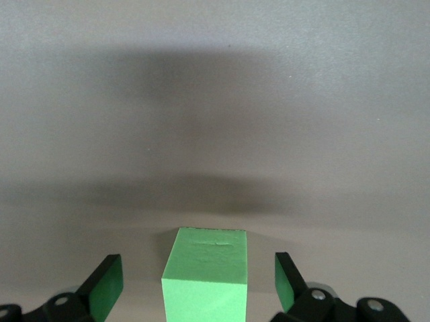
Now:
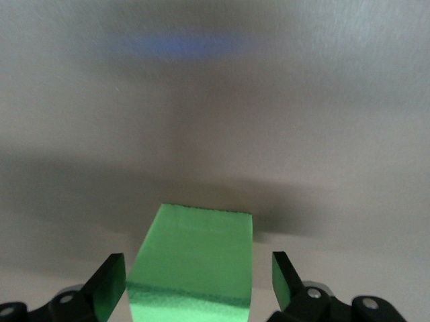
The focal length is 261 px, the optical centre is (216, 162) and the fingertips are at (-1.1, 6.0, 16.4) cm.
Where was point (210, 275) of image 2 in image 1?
[219, 272]
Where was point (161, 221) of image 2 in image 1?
[180, 239]
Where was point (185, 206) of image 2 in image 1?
[197, 228]
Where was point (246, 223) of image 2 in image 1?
[242, 236]
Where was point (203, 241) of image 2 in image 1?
[212, 250]
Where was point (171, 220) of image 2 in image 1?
[188, 238]
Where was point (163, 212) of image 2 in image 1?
[181, 233]
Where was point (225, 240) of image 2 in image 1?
[227, 249]
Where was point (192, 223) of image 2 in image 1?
[203, 239]
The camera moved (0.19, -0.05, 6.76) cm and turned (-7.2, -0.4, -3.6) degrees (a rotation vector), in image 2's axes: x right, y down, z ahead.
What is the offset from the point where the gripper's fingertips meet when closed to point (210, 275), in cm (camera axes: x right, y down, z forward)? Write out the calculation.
Match in image 1: (219, 272)
Lens distortion: small
With the camera's turn undone = (219, 272) rotated by (7.2, 0.4, 3.6) degrees = (215, 235)
Disparity in y = 235 - 275 = -40 px
Pixels from centre = 235 - 162 = 73 px
Depth = (focal length * move down - pixels from centre * move ahead) / disparity = (261 * (-0.05) - 73 * 6.76) / (-40) = (-13.05 - 493.48) / (-40) = -506.53 / (-40) = 12.7 cm
Right of the camera = (x - centre x) * depth / focal length = (210 - 216) * 12.7 / 261 = -0.3 cm
Down from the camera = (y - centre y) * depth / focal length = (275 - 162) * 12.7 / 261 = 5.5 cm
From the fingertips = (right, down, depth) - fingertips = (-0.3, 5.5, 12.7) - (-1.1, 6.0, 16.4) = (0.8, -0.5, -3.7) cm
Between the fingers? maybe
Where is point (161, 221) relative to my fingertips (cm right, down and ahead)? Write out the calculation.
Match in image 1: (180, 239)
Lens distortion: small
With the camera's turn undone = (180, 239) rotated by (7.2, 0.4, 3.6) degrees = (179, 202)
Disparity in y = 202 - 221 = -19 px
Pixels from centre = 202 - 162 = 40 px
Depth = (focal length * move down - pixels from centre * move ahead) / disparity = (261 * (-0.05) - 40 * 6.76) / (-19) = (-13.05 - 270.4) / (-19) = -283.45 / (-19) = 14.9 cm
Right of the camera = (x - centre x) * depth / focal length = (161 - 216) * 14.9 / 261 = -3.1 cm
Down from the camera = (y - centre y) * depth / focal length = (221 - 162) * 14.9 / 261 = 3.4 cm
From the fingertips = (right, down, depth) - fingertips = (-3.1, 3.4, 14.9) - (-1.1, 6.0, 16.4) = (-2.0, -2.6, -1.5) cm
Between the fingers? no
